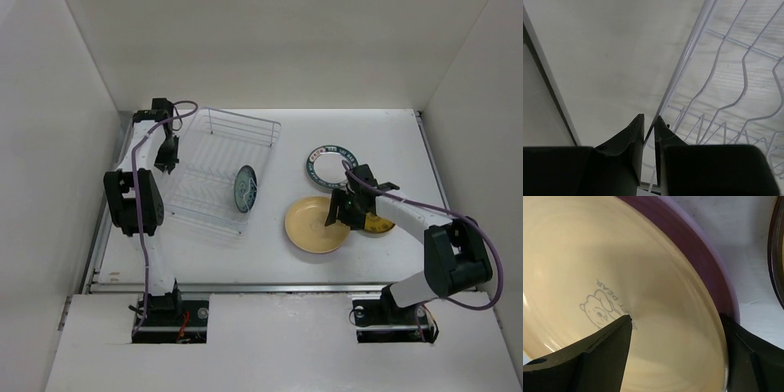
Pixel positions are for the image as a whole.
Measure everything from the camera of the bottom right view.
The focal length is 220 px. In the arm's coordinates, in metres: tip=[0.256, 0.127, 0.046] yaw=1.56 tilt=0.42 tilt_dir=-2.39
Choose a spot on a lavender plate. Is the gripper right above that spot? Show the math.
Lavender plate: pixel (709, 275)
Going straight down, the gripper lands at: (673, 318)
Gap right in the picture ≈ 0.021 m
Gap up in the picture ≈ 0.030 m
Picture right, in the arm's axes = (cos(yaw), sin(yaw)) = (cos(1.56), sin(1.56)) = (0.011, 1.000)
Picture up, in the arm's axes = (-sin(yaw), cos(yaw)) = (-1.000, 0.011)
Move = gap right · picture right + gap up · picture up = 0.021 · (0.011, 1.000) + 0.030 · (-1.000, 0.011) = (-0.030, 0.021) m
New position = tip + move = (0.256, 0.127) + (-0.030, 0.021) = (0.226, 0.148) m
Length of the move = √((-0.030)² + 0.021²) = 0.037 m
Lined up (within 0.02 m)? 0.037 ≥ 0.02, so no
